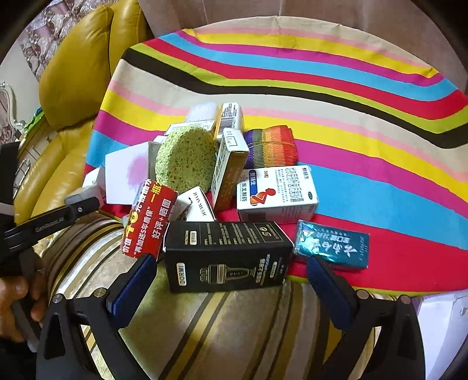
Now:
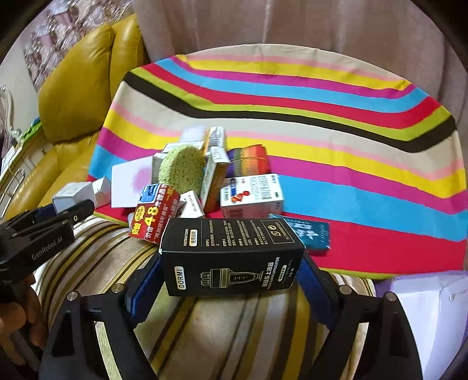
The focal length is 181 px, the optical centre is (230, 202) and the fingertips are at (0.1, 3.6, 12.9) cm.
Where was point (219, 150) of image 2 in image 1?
[234, 132]
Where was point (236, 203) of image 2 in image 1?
[257, 205]
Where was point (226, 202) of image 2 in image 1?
[244, 204]
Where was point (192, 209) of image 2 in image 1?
[200, 210]
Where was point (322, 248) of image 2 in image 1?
[360, 267]
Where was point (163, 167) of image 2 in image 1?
[160, 157]
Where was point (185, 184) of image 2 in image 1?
[191, 176]
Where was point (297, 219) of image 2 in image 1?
[332, 229]
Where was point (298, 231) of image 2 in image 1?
[334, 246]
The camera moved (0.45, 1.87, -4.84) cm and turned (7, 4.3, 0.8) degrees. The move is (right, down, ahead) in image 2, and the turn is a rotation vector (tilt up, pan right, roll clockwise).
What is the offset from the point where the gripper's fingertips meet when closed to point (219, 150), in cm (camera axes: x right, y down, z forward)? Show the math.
In image 1: (234, 132)
Lens distortion: small
With the camera's turn undone = (234, 132) rotated by (-7, -4.3, -0.8) degrees = (220, 156)
Disparity in y = 156 - 150 = 6 px, too small to triangulate
Depth ~ 18.9 cm
Right of the camera ~ -1.2 cm
Down from the camera ~ -5.6 cm
From the fingertips = (right, down, depth) - fingertips = (-1.2, -5.6, 18.9) - (0.1, 3.6, 12.9) = (-1.3, -9.2, 6.0) cm
Between the fingers? no
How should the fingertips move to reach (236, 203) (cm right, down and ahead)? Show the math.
In image 1: (257, 205)
Lens distortion: small
With the camera's turn undone = (257, 205) rotated by (-7, -4.3, -0.8) degrees = (244, 227)
Disparity in y = 227 - 203 = 24 px
Pixels from centre = 227 - 202 = 25 px
Depth = (focal length * move down - pixels from centre * move ahead) / disparity = (181 * 1.87 - 25 * (-4.84)) / 24 = (338.47 - (-121)) / 24 = 459.47 / 24 = 19.1 cm
Right of the camera = (x - centre x) * depth / focal length = (236 - 230) * 19.1 / 181 = 0.6 cm
Down from the camera = (y - centre y) * depth / focal length = (203 - 202) * 19.1 / 181 = 0.1 cm
From the fingertips = (right, down, depth) - fingertips = (0.6, 0.1, 19.1) - (0.1, 3.6, 12.9) = (0.5, -3.5, 6.2) cm
Between the fingers? no
